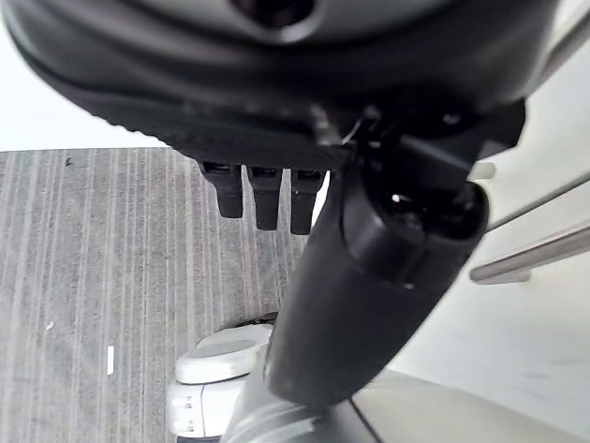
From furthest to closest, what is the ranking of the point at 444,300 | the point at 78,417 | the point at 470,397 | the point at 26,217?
the point at 26,217 > the point at 78,417 > the point at 444,300 > the point at 470,397

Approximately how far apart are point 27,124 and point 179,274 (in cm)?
43.4

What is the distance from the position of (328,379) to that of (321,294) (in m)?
0.033

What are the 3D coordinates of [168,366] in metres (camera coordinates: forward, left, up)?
(0.559, 0.249, -0.286)

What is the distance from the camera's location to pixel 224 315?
0.603 m

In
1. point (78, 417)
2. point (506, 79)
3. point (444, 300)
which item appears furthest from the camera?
point (78, 417)

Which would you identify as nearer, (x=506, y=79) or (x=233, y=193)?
(x=506, y=79)

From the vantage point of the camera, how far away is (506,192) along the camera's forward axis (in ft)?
0.579

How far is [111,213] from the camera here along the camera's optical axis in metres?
0.654

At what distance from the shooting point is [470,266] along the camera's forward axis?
193 millimetres

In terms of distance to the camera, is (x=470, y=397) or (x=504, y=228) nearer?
(x=470, y=397)

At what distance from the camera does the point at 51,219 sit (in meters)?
0.636

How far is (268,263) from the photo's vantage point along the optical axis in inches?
25.62

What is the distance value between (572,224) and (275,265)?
555mm

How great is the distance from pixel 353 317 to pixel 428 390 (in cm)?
6.5

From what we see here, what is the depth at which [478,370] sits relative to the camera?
0.184 metres

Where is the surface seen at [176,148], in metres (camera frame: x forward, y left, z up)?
(0.074, 0.030, 0.018)

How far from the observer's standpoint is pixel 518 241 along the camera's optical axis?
16.6 cm

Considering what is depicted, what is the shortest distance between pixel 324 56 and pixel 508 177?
185mm

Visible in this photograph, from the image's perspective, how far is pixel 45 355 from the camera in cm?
54.7

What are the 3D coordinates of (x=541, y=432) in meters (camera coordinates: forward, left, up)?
(0.137, -0.131, -0.112)

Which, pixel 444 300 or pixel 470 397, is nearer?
pixel 470 397

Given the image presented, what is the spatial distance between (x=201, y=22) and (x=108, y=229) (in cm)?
71.7
